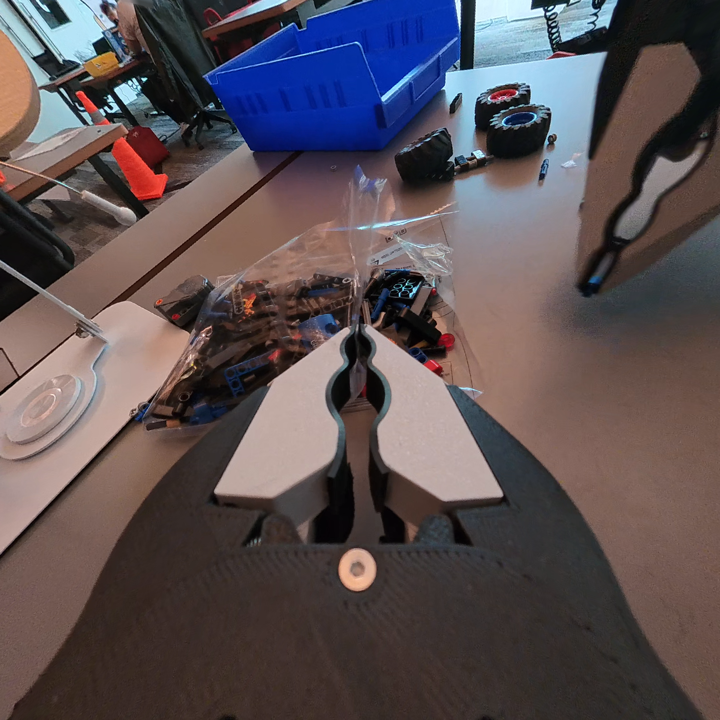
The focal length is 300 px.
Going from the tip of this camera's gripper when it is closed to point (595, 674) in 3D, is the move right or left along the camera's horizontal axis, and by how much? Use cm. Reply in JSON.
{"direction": "right", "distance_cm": 3.0}

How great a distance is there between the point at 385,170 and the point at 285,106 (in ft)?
0.582

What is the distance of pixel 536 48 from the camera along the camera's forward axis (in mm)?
2259

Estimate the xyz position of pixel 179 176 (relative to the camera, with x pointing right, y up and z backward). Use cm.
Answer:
(-166.4, 169.2, -278.4)

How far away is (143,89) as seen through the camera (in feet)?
10.167

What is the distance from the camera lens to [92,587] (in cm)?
17.0

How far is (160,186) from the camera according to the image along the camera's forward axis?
2.589 metres

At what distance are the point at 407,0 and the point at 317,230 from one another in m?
0.384

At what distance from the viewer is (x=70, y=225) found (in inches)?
111.23

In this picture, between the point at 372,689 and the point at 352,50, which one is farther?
the point at 352,50

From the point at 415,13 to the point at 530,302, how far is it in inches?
18.90

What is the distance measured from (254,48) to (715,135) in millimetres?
609

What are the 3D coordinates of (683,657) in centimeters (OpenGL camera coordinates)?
(11.2, -10.3, -10.4)

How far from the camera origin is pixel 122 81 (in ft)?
9.766

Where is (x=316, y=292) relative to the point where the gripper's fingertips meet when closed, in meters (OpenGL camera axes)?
(-0.026, 0.024, -0.026)

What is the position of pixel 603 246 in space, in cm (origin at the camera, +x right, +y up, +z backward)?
(12.6, 5.9, -15.5)

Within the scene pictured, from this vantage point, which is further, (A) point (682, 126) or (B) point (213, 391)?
(B) point (213, 391)

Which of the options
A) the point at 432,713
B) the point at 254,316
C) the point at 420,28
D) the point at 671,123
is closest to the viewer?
the point at 432,713

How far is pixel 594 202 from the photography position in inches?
6.04

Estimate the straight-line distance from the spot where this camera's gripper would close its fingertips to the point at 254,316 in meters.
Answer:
0.113

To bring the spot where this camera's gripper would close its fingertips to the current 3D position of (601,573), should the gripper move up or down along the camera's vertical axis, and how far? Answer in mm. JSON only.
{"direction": "down", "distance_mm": 52}

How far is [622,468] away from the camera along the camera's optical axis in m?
0.139

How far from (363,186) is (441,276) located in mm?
87

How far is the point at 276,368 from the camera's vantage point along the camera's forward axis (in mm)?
206

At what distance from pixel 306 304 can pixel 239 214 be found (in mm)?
280

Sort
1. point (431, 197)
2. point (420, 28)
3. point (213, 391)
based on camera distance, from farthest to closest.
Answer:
point (420, 28)
point (431, 197)
point (213, 391)

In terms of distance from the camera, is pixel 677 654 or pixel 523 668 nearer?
pixel 523 668
